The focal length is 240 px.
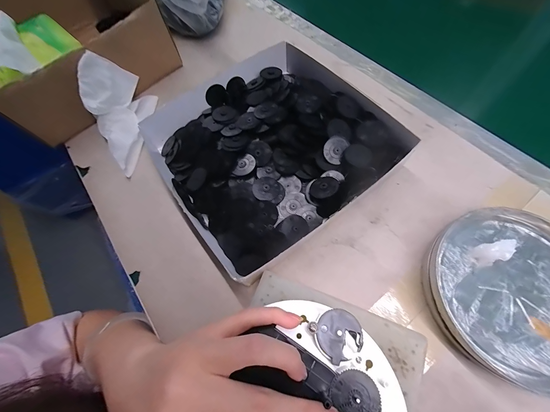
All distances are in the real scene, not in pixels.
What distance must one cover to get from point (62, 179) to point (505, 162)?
1.330 meters

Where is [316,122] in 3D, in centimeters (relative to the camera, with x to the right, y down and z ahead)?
(4.3, -8.6, 24.6)

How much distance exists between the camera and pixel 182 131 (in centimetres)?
28.6

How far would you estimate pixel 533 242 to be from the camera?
0.662 feet

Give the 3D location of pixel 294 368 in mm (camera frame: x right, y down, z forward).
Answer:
(11, 86, 127)

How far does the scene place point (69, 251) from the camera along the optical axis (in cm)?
145.5

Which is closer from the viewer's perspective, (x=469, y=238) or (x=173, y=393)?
(x=173, y=393)

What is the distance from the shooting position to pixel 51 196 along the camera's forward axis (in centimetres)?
106.0

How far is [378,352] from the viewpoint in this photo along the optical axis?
15.6 cm

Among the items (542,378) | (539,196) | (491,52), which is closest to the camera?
(542,378)

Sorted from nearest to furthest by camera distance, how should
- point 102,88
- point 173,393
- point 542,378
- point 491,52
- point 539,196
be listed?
1. point 173,393
2. point 542,378
3. point 539,196
4. point 102,88
5. point 491,52

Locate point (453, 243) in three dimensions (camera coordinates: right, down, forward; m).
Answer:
(0.151, 0.032, 0.202)

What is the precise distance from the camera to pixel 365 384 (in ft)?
0.454

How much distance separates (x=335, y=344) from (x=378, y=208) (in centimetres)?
13.5

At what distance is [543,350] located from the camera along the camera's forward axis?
172 mm

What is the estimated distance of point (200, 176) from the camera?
0.799 ft

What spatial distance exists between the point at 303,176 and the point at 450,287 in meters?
0.155

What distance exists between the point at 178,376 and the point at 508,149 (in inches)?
13.81

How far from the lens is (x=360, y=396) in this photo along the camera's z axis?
13.5cm

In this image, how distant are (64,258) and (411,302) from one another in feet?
6.352

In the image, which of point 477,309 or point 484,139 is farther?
point 484,139

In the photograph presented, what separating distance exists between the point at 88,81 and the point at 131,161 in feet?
0.288

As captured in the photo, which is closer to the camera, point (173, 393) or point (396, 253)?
point (173, 393)
